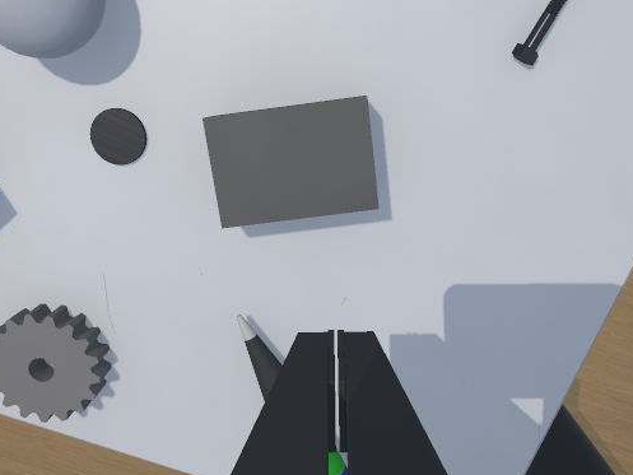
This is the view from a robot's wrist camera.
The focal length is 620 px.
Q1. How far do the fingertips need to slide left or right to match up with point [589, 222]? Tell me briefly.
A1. Approximately 9.9 centimeters to the right.

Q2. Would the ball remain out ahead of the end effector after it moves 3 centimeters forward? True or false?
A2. true

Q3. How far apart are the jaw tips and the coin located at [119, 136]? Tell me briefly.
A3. I estimate 13.7 centimeters.

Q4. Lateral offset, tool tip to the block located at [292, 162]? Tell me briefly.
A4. My estimate is 1.5 centimeters to the left.

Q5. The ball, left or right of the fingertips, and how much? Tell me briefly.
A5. Roughly 9.0 centimeters to the left.

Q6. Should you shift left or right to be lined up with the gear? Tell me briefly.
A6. Left, as far as I can tell.

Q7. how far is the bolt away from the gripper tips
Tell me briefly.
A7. The bolt is 14.8 centimeters away.

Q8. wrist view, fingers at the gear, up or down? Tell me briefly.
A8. Go down.

